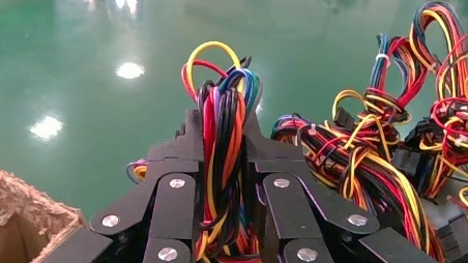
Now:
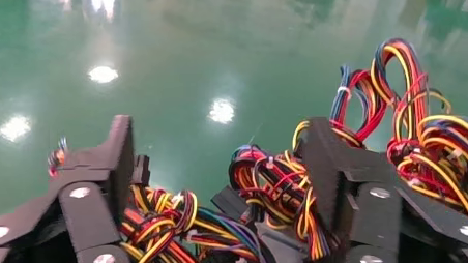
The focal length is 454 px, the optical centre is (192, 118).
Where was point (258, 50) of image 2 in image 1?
[284, 38]
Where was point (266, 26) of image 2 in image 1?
[291, 14]
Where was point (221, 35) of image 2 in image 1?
[245, 25]
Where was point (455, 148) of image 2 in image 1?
out of view
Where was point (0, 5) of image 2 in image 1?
[27, 8]
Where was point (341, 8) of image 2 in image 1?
out of view
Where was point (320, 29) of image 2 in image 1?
[347, 14]
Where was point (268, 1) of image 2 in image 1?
out of view
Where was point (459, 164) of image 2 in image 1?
out of view
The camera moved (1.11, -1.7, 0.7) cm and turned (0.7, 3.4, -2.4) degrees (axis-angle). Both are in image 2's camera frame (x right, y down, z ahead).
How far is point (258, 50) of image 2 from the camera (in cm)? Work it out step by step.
In image 1: (284, 38)
Lens distortion: small
Without the rotation = (284, 38) rotated by (-0.7, -3.4, 2.4) degrees = (259, 48)
Shift in y = 48 - 50 = -2 px, too small to triangulate
Estimated depth ≈ 311.8 cm
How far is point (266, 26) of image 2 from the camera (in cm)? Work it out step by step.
In image 1: (291, 14)
Lens distortion: small
Without the rotation = (291, 14) rotated by (-0.7, -3.4, 2.4) degrees = (267, 25)
Shift in x = 267 - 266 = 1 px, too small to triangulate
Estimated depth ≈ 347.8 cm
